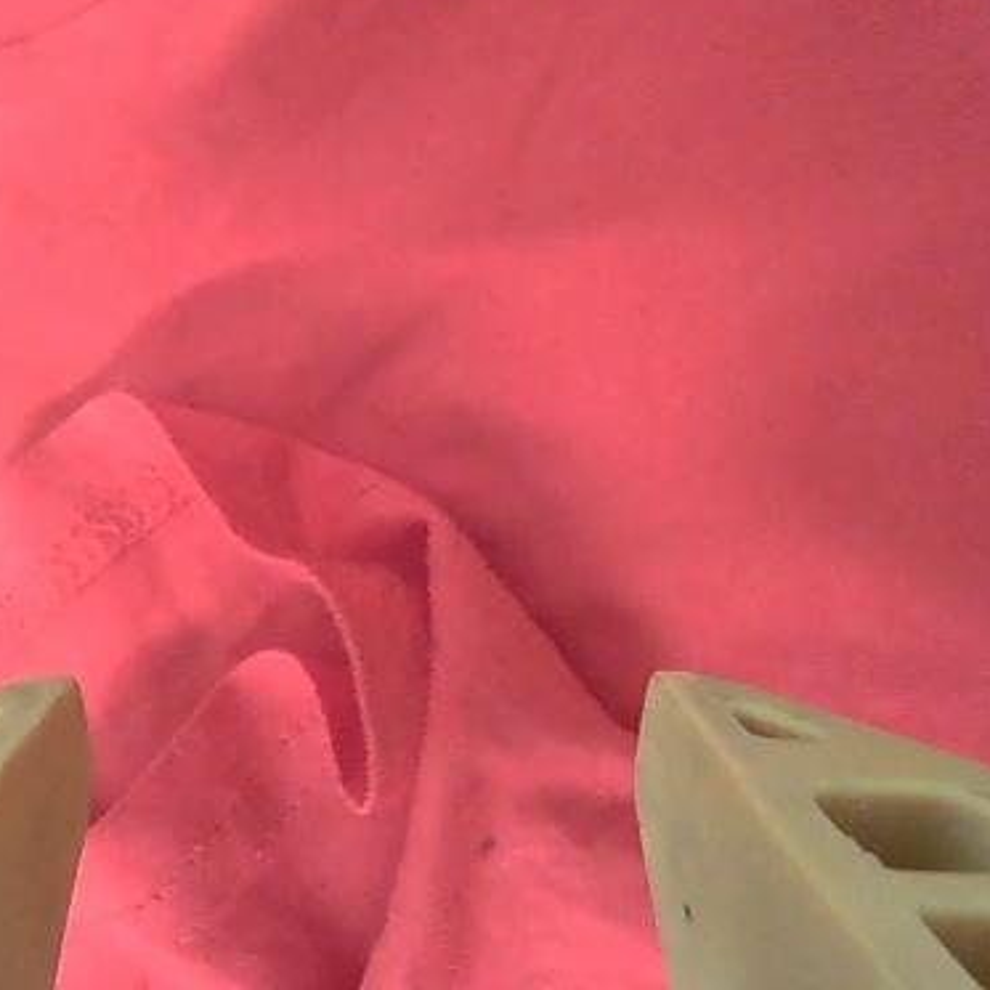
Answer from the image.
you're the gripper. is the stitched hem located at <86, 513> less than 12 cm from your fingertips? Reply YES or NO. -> YES.
